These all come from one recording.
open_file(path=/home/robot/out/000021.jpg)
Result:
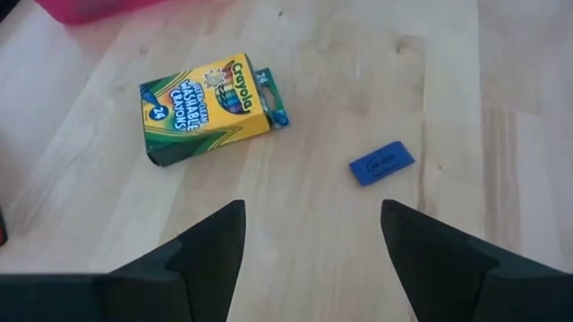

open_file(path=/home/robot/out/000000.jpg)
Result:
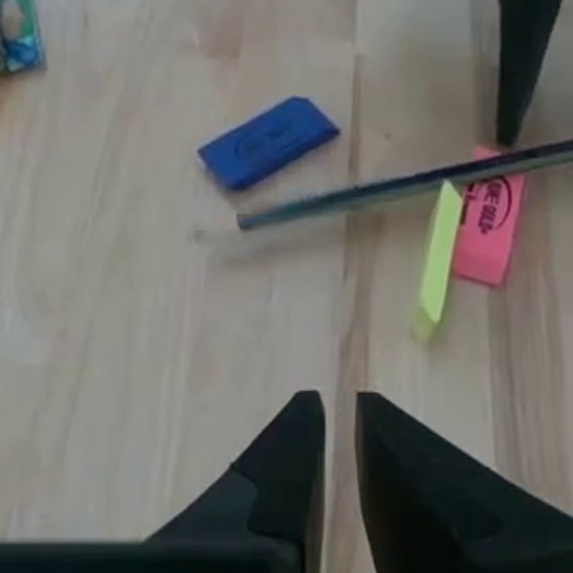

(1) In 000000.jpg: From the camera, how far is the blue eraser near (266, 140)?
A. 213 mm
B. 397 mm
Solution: A
